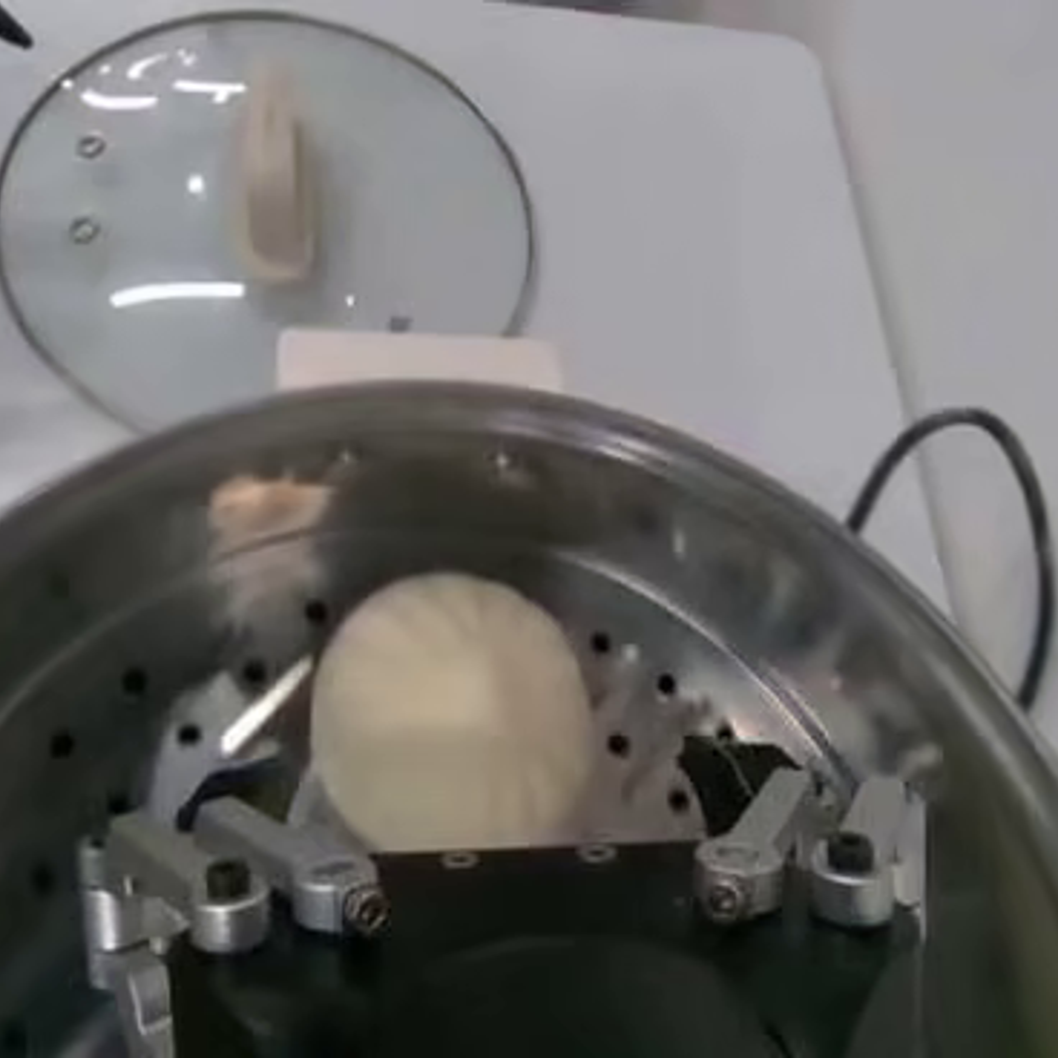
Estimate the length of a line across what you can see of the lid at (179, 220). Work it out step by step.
Actual span ≈ 26.4 cm
Edges: (1, 269), (495, 135)
Span in pixels = √((495 − 1)² + (269 − 135)²) = 512 px
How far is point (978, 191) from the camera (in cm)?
51.5
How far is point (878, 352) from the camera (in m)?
0.497
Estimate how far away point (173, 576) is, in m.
0.252
